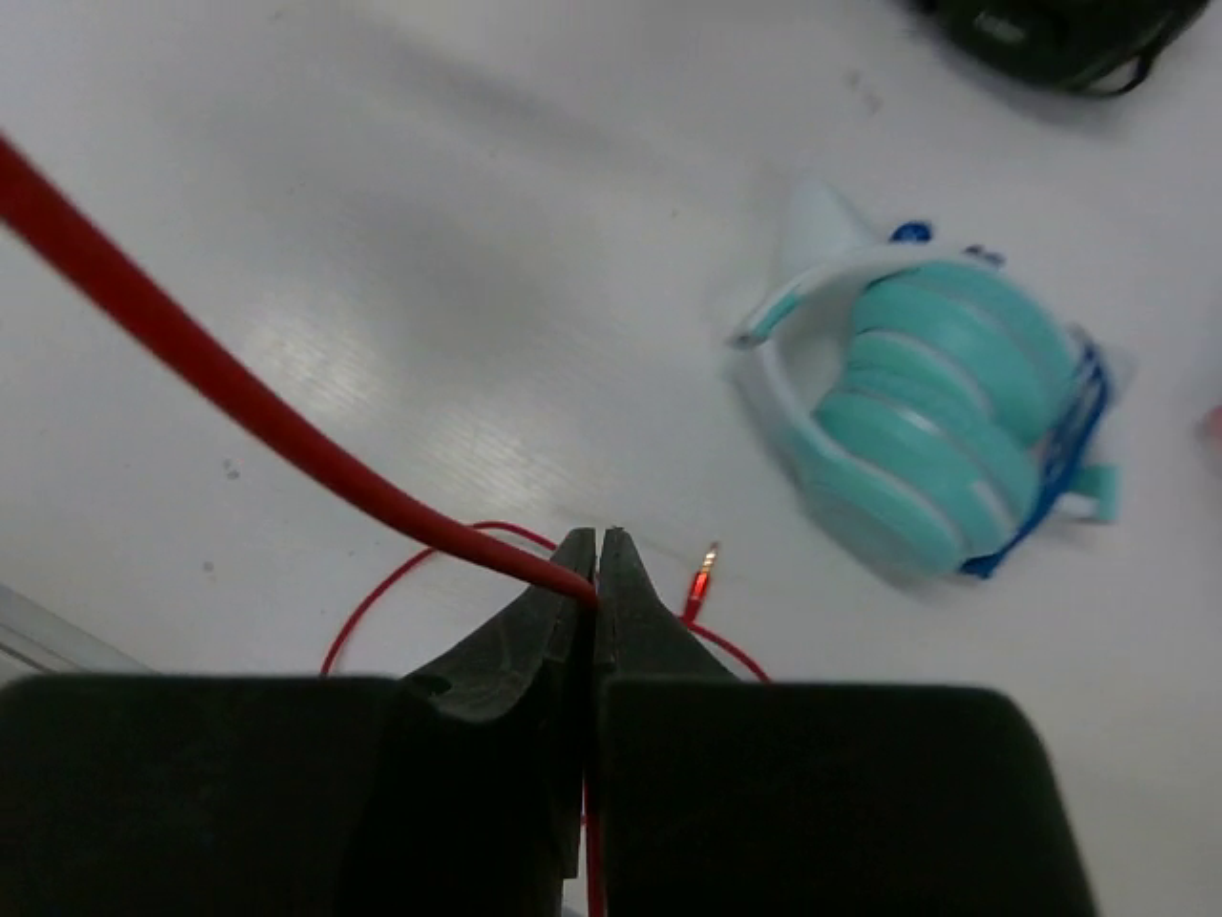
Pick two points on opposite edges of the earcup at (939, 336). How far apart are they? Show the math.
Actual size ≈ 8.2 cm
Edges: (870, 289), (1054, 415)
Size in the image = √((1054 − 870)² + (415 − 289)²) = 223 px
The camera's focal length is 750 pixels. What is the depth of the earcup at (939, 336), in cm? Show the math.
Depth = focal length × actual size / size in the image = 750 × 8.2 / 223 = 27.6 cm
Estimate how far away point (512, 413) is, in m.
0.323
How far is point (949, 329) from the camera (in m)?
0.270
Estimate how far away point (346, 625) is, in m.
0.302
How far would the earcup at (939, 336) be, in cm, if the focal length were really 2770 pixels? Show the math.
Depth = focal length × actual size / size in the image = 2770 × 8.2 / 223 = 101.9 cm
